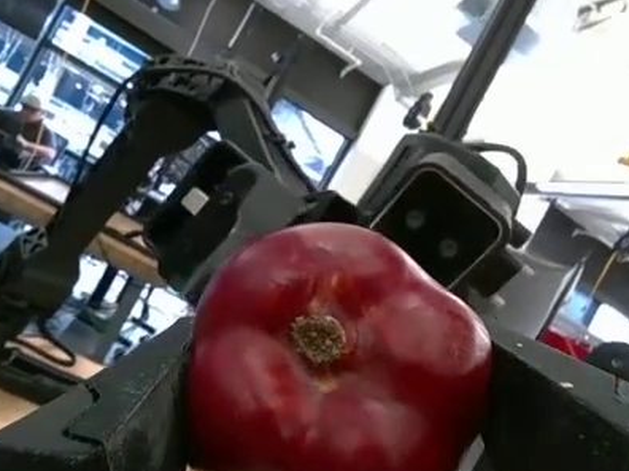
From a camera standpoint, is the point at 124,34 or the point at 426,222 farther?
the point at 124,34

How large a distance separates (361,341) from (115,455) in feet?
0.14

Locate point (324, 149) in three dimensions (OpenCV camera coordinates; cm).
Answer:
(8.4, -75.0, 456.9)

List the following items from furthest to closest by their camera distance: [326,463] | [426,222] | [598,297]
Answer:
[598,297], [426,222], [326,463]

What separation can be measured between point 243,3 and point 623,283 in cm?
414.7

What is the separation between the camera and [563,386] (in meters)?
0.07

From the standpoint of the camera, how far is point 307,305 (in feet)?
0.28

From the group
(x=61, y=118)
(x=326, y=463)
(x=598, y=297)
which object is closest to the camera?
(x=326, y=463)

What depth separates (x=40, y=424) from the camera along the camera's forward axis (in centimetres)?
6.0

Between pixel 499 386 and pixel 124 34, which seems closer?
pixel 499 386

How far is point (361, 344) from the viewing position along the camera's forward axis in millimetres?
85

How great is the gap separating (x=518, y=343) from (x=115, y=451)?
6.8cm

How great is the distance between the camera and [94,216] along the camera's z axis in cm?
53.5

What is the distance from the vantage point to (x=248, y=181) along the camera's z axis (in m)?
0.20

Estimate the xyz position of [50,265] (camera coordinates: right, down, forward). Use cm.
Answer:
(-28.7, 3.3, 54.1)

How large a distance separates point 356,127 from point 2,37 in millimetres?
2974

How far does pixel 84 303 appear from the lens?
3.03 m

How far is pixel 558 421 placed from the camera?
0.245 ft

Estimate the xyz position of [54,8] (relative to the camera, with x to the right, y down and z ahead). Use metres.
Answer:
(-2.079, -1.817, 4.036)

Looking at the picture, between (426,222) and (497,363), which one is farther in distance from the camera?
(426,222)

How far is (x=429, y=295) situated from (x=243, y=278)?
0.107ft

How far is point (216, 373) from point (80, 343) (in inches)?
111.47

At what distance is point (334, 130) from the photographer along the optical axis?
4603mm
